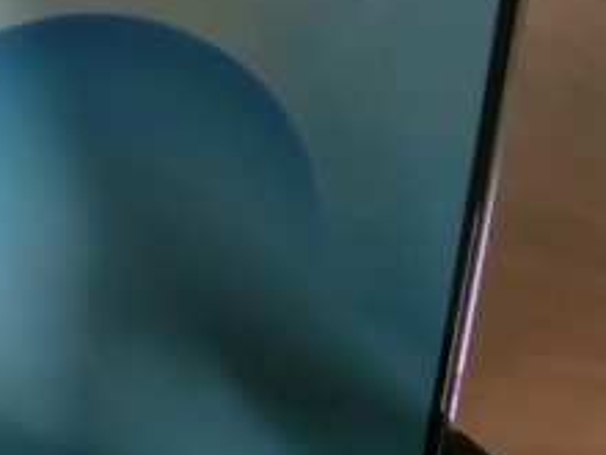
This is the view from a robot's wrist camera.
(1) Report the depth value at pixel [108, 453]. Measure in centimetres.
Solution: approximately 8.9 cm
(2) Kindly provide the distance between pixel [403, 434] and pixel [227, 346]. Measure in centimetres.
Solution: approximately 2.1 cm
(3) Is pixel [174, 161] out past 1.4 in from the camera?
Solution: yes
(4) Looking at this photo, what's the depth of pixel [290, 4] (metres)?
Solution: approximately 0.076 m
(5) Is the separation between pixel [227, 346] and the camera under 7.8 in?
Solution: yes
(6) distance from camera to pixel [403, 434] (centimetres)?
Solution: approximately 9.5 cm
